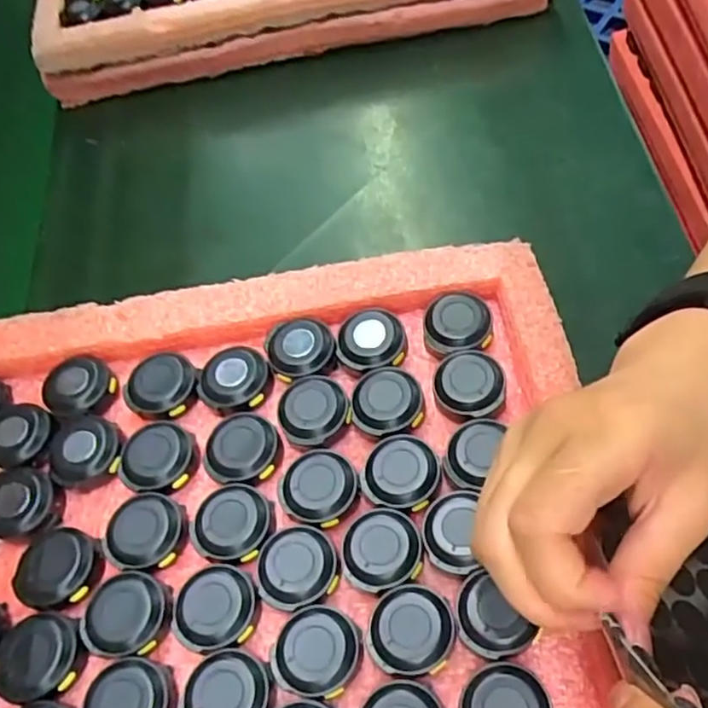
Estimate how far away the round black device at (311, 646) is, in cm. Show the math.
Edges: (316, 604), (316, 699)
Actual size ≈ 3.2 cm
Size in the image = 699 − 604 = 95 px
Focal length ≈ 660 px
Distance = focal length × actual size ÷ size in the image = 660 × 3.2 ÷ 95 = 22.2 cm
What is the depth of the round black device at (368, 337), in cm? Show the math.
Edges: (336, 341), (407, 341)
Actual size ≈ 3.1 cm
Size in the image = 407 − 336 = 71 px
Distance = focal length × actual size ÷ size in the image = 660 × 3.1 ÷ 71 = 28.8 cm
